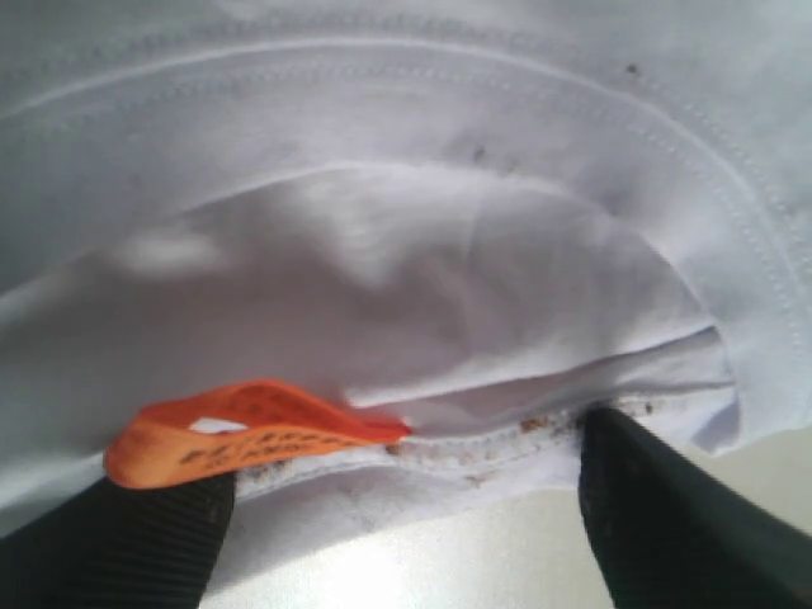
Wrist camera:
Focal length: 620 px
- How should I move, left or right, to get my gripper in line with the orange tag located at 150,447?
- Left
